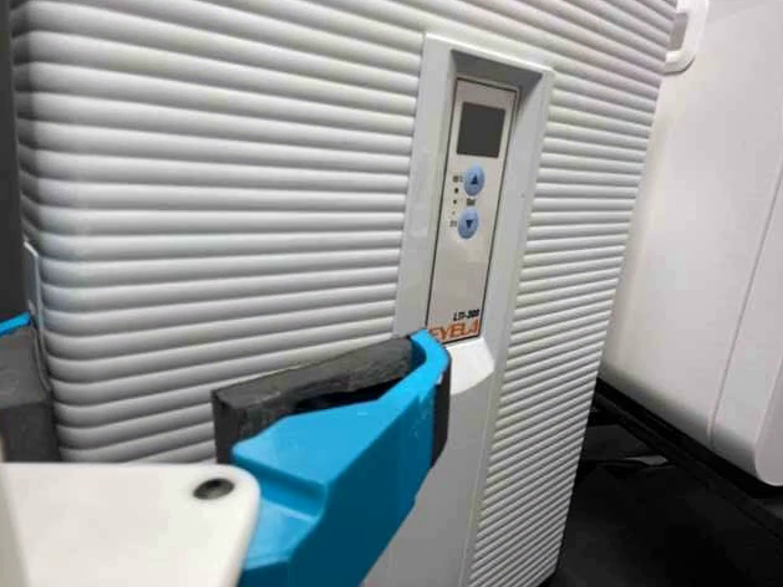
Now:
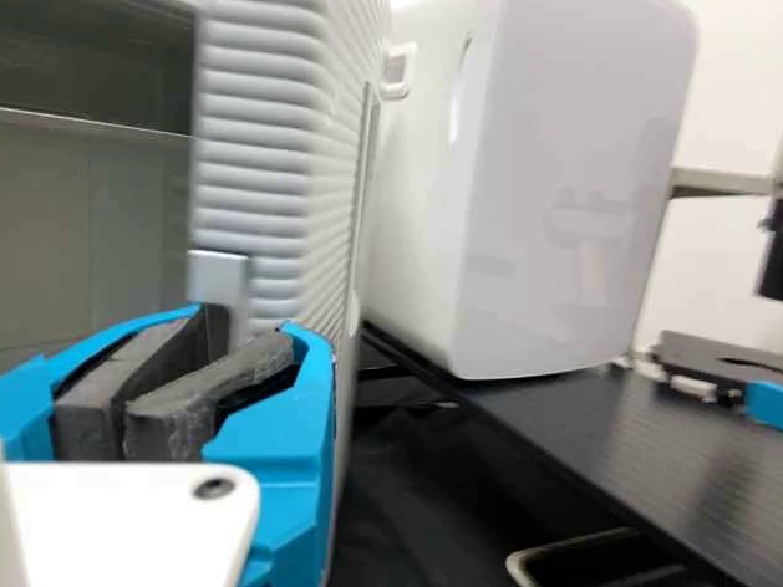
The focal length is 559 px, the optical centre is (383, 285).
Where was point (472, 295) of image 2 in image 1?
out of view
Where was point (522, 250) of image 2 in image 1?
out of view
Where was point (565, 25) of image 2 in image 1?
out of view
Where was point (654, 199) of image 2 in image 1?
out of view
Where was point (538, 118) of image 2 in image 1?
out of view
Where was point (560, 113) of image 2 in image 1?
out of view
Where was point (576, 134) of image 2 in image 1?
out of view
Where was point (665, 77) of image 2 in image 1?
out of view
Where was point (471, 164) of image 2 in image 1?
out of view
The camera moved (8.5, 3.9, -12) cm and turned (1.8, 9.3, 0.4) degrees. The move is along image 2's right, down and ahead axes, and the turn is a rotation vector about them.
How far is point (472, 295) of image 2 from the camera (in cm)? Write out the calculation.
Match in image 1: out of view, so can't triangulate
Depth ≈ 40.1 cm
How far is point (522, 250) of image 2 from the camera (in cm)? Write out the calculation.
Match in image 1: out of view, so can't triangulate
Depth ≈ 40.8 cm
